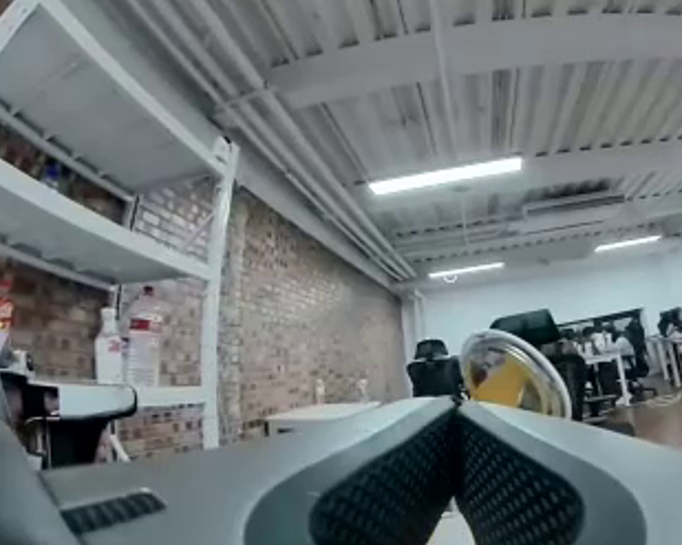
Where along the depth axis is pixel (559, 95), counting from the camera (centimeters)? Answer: 194.3 centimeters
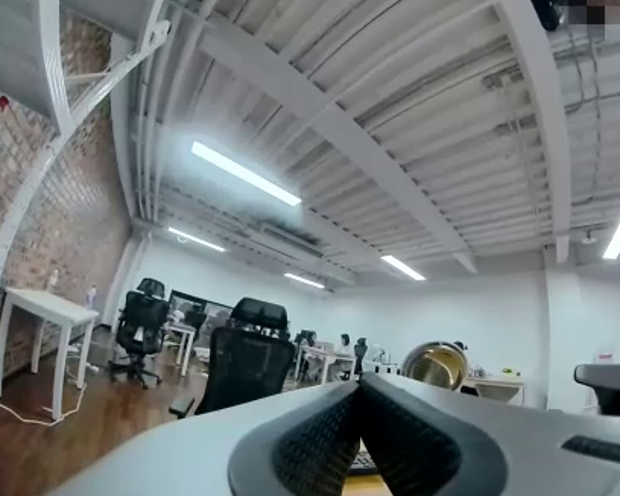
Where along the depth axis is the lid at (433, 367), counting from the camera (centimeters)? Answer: 34.0 centimeters
